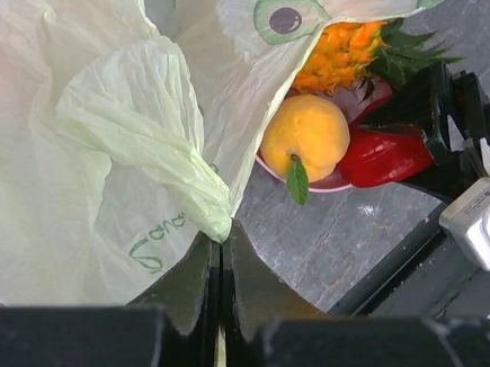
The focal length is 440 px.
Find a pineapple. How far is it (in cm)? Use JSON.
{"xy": [352, 51], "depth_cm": 35.4}
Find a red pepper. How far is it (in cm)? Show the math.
Location: (380, 158)
Opposite edges: (352, 121), (405, 178)
Size in the image = √((405 − 352)² + (178 − 121)²) = 78 px
Physical size ≈ 6.9 cm
Distance = focal length × physical size / size in the image = 440 × 6.9 / 78 = 38.9 cm
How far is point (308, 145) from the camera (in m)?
0.366
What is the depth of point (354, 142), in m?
0.400
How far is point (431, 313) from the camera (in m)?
0.495
